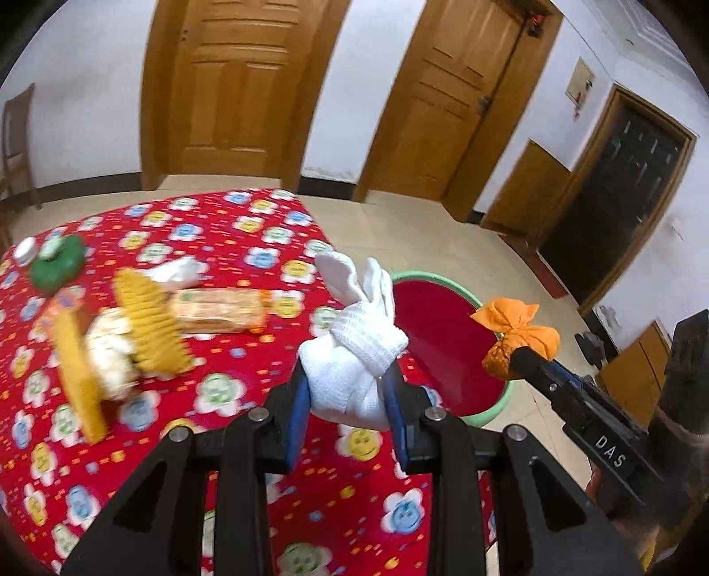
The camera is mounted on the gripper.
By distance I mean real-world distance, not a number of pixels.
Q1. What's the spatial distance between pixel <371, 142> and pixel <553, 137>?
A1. It comes to 1.54 m.

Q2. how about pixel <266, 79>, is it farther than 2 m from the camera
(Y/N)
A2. N

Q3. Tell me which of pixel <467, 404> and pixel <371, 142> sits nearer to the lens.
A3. Pixel <467, 404> is closer to the camera.

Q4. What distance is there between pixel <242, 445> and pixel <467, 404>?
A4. Just about 0.42 m.

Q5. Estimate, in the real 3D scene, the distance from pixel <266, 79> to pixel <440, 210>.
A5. I get 1.57 m.

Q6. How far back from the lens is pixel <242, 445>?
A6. The depth is 0.06 m.

